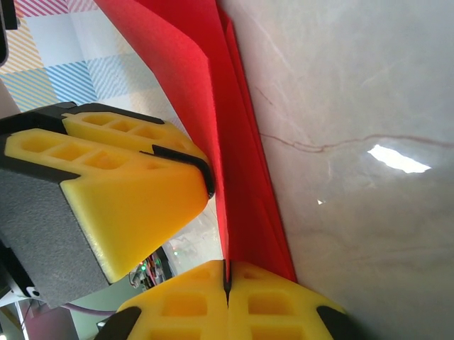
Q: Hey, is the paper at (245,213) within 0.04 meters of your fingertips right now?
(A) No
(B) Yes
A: (B) Yes
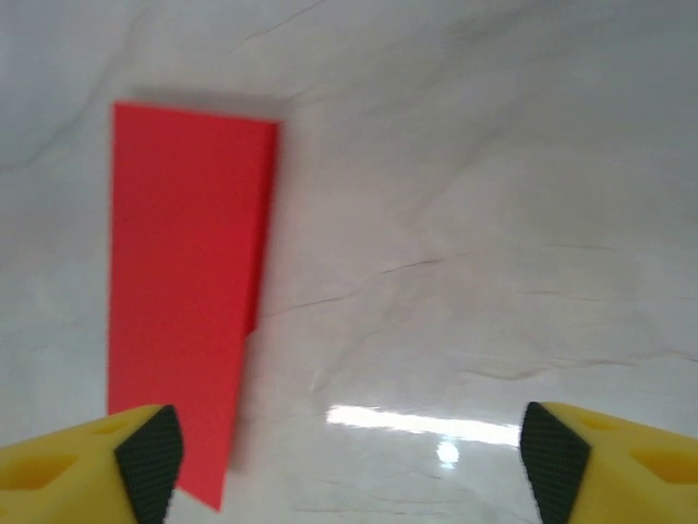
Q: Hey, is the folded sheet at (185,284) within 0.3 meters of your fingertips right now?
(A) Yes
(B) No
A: (A) Yes
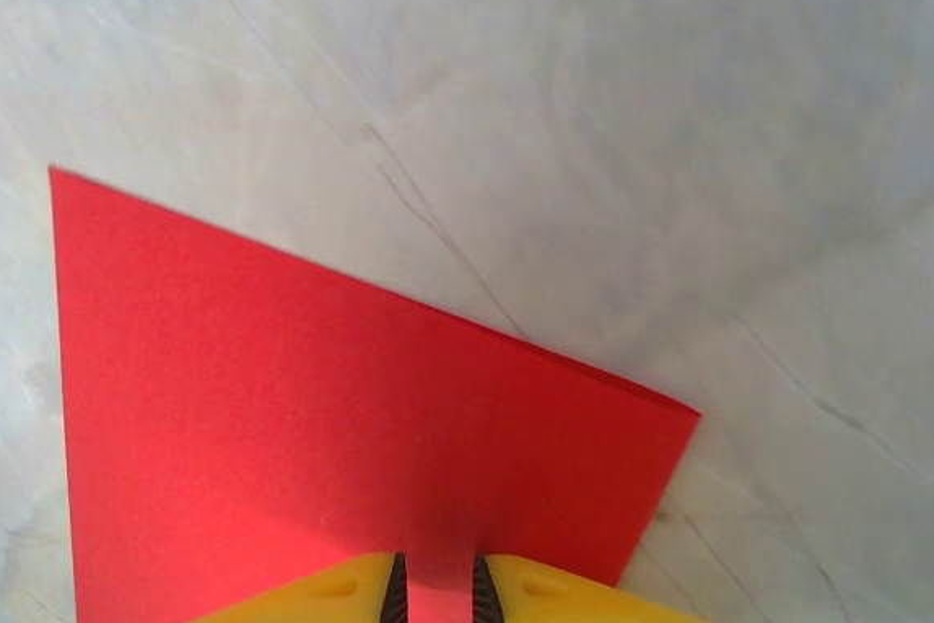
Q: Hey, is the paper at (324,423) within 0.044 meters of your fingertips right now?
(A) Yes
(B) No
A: (A) Yes
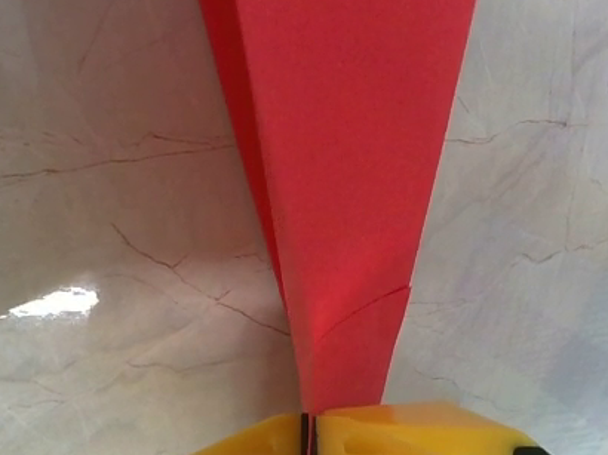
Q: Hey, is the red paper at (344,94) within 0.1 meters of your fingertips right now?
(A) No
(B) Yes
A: (B) Yes
